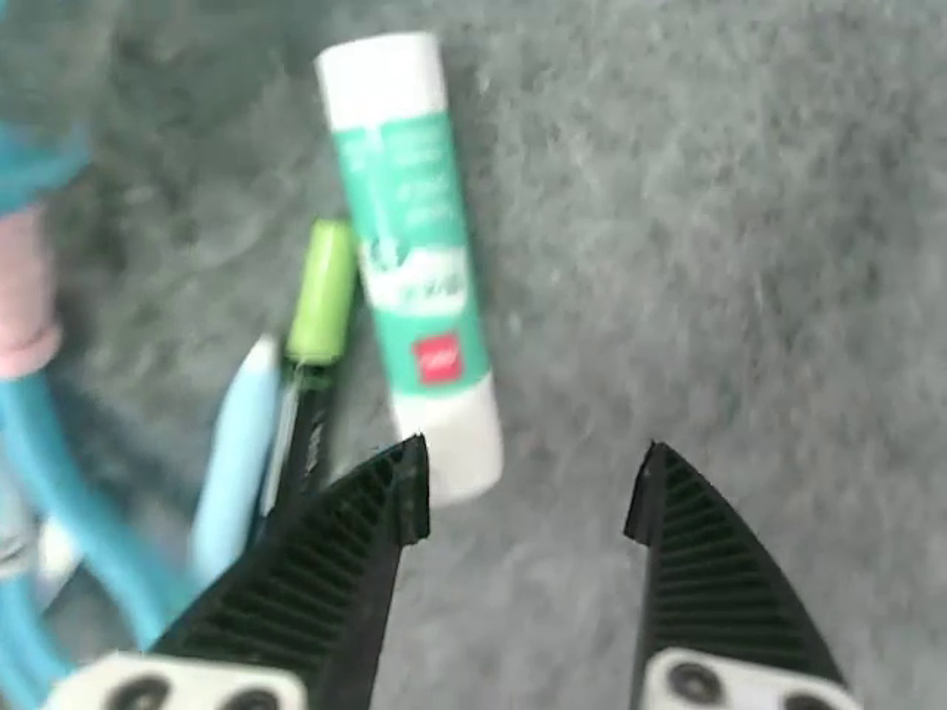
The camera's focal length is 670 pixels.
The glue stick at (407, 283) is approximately 2.0 centimetres in width.
